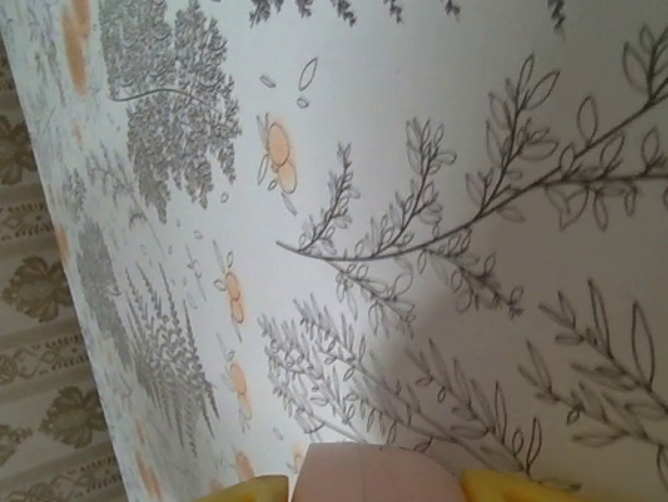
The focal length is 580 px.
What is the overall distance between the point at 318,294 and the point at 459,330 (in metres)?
0.047

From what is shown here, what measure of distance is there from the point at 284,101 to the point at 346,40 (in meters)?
0.028

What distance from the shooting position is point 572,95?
0.228 feet

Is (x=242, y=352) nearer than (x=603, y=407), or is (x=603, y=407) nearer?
(x=603, y=407)

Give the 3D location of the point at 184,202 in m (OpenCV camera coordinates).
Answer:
(-0.051, -0.016, 0.205)

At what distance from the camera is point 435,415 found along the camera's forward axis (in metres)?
0.107

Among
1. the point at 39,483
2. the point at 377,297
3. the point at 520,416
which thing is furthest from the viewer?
the point at 39,483

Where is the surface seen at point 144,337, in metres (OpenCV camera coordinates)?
(-0.103, 0.047, 0.319)

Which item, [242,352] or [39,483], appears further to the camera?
[39,483]

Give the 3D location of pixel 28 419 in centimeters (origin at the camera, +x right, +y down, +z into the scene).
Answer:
(-31.4, 17.4, 60.5)

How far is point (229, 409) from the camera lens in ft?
0.717

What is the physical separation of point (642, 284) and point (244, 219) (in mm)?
116

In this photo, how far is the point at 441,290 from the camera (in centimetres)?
9.8

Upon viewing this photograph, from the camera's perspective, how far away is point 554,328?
0.079 meters

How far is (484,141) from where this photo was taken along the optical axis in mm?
83

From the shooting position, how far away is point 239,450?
0.220 metres

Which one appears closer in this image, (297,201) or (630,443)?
(630,443)

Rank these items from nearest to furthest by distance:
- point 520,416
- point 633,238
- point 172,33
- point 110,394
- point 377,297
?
1. point 633,238
2. point 520,416
3. point 377,297
4. point 172,33
5. point 110,394

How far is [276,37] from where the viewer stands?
127mm

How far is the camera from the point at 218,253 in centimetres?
18.7

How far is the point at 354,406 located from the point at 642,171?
89 millimetres

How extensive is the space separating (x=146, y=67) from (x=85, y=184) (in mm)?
177
